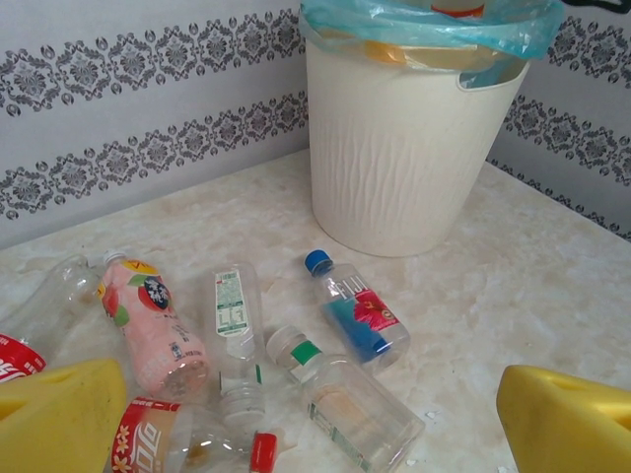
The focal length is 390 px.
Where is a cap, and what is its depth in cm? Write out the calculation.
Position in the image: (266, 442)
Endpoints: (251, 452), (276, 452)
Size in the image = 276 - 251 = 25 px
Actual size: about 2.0 cm
Distance from the camera = focal length * actual size / size in the image = 390 * 2.0 / 25 = 31.2 cm
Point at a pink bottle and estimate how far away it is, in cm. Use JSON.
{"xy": [170, 360], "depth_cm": 34.8}
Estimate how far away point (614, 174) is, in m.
0.62
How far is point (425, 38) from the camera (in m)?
0.32
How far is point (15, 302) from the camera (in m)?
0.47
